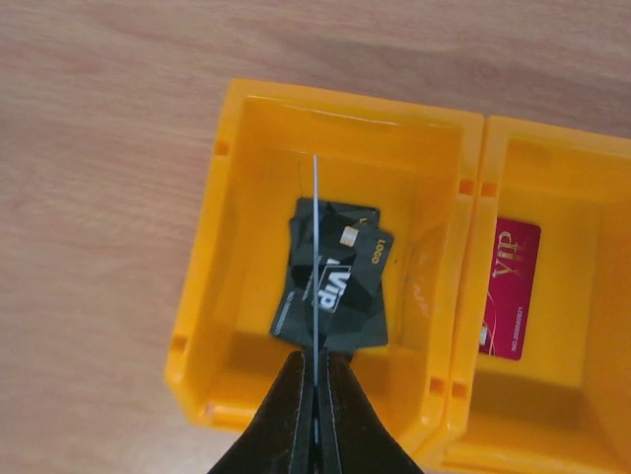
With respect to the gripper tips, the lateral displacement of the red card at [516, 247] is 12.5 cm to the right.
The camera's distance to the red card comes out to 24.1 cm.
